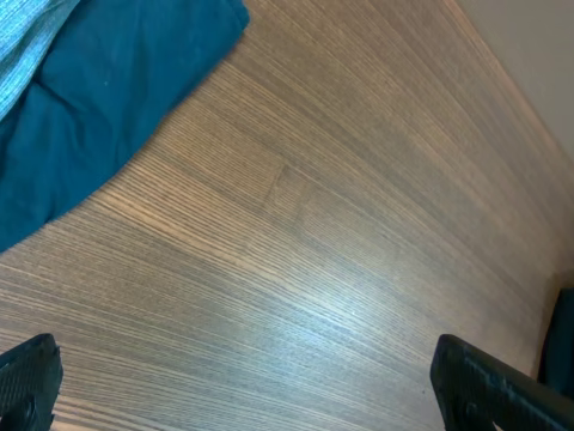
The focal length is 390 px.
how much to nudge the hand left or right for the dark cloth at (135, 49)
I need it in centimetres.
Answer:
Estimate: 7 centimetres to the left.
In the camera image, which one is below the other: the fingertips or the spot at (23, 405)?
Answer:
In the camera image, the spot at (23, 405) is below the fingertips.
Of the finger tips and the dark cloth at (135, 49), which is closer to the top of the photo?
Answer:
The dark cloth at (135, 49) is closer to the top edge than the finger tips.
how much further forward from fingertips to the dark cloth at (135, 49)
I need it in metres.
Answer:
Something like 0.19 metres.
